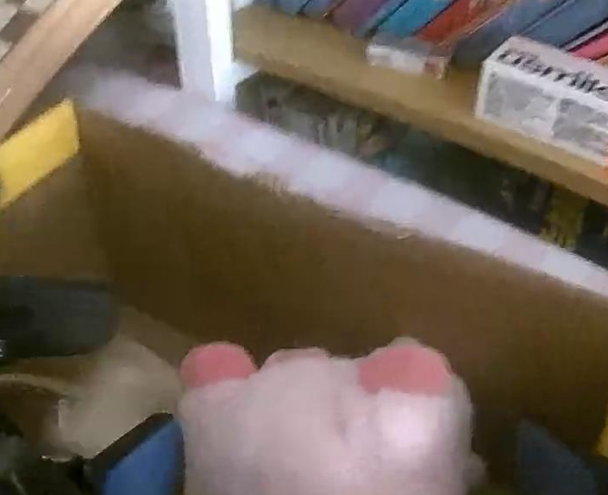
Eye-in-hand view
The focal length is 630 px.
(1) Check which of the surface at (84, 309) and the surface at (501, 42) is farther from the camera. Reply in plain English.
Solution: For the surface at (84, 309) versus the surface at (501, 42), the deeper object is the surface at (501, 42).
(2) Find the real distance, not the image one, between the surface at (209, 146) and the surface at (84, 309). A rough figure will do. Reply in plain English.
Solution: The segment joining the surface at (209, 146) and the surface at (84, 309) has a length of 301 millimetres.
(3) Give the depth of the surface at (423, 117) relative to the camera. A rough figure will do. Reply in plain English.
Solution: The range from the camera to the surface at (423, 117) is 392 millimetres.
(4) Which is nearer in depth, the surface at (514, 383) or the surface at (245, 492)? Reply in plain English.
Solution: Between the surface at (245, 492) and the surface at (514, 383), the nearer to the camera turns out to be the surface at (245, 492).
(5) I'd like the distance from the camera to the surface at (358, 76). A rough figure will do. Reply in plain English.
Solution: The camera sees the surface at (358, 76) at a depth of 421 millimetres.
